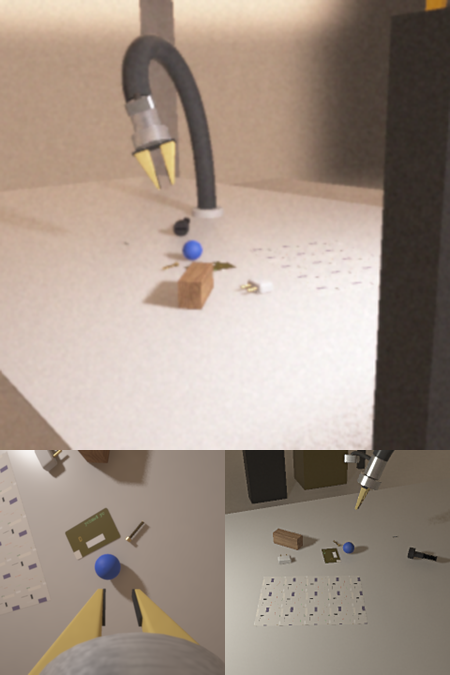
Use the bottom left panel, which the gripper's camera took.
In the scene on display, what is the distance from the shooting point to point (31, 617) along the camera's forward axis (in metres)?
0.342

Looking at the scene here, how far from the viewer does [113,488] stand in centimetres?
28.8

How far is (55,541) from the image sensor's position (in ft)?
1.051

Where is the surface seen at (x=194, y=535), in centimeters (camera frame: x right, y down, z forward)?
(11.5, -3.8, 26.0)

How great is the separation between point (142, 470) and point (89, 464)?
0.088 meters

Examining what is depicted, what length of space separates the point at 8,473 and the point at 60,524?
151 mm

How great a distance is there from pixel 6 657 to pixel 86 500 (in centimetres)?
35.2

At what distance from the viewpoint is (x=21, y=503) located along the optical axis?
0.335 m

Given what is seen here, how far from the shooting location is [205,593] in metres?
0.260

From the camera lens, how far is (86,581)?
30.8 centimetres

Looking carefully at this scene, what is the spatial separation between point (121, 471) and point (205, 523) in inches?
5.78

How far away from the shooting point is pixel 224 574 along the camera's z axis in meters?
0.253

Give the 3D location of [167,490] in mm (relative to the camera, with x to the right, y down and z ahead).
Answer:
(79, -105, 267)

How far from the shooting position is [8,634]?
0.360m

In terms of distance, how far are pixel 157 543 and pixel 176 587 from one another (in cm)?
7.0

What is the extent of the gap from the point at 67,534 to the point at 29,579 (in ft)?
0.382

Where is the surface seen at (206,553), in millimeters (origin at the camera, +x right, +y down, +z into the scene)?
(131, -12, 257)

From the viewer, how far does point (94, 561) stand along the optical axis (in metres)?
0.302
